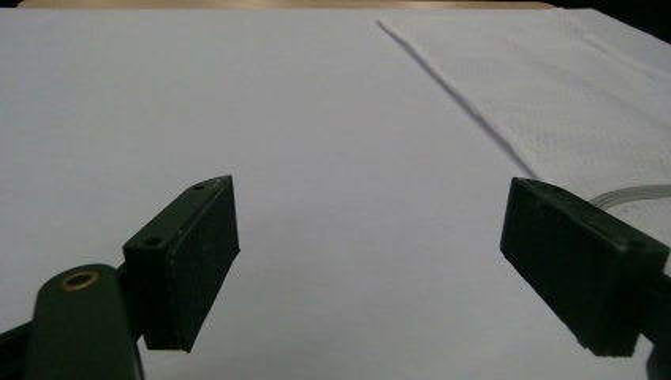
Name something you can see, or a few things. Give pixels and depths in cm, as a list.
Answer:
- bag (572, 103): 33.6 cm

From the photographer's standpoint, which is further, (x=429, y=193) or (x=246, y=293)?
(x=429, y=193)

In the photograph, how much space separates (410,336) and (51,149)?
24.1cm

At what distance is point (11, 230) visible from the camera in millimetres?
174

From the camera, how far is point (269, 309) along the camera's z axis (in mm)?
160

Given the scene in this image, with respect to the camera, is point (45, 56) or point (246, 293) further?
point (45, 56)

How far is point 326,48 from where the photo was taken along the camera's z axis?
0.357m

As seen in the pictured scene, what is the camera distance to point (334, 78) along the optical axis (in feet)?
1.038

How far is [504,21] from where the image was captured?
48.3 centimetres

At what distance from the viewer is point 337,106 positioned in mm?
284

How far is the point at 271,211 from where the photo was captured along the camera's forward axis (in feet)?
0.658

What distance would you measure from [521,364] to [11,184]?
0.926ft

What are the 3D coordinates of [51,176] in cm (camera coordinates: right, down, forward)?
(-16.7, -0.8, 20.1)

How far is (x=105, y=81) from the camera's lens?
273mm

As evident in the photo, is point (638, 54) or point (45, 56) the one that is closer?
point (45, 56)

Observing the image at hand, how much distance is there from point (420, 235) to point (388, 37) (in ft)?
0.924

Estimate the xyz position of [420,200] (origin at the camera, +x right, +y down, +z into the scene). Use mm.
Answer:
(54, 6, 220)

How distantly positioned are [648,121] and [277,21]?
15.54 inches
